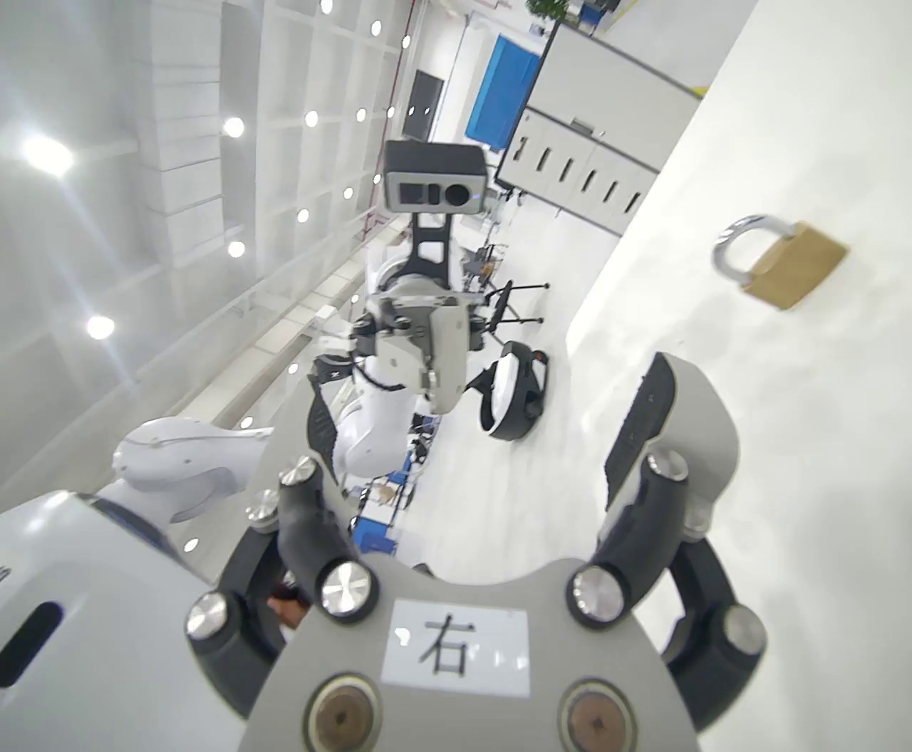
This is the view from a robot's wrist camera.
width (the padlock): 1.7 inches
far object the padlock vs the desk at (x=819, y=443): The padlock
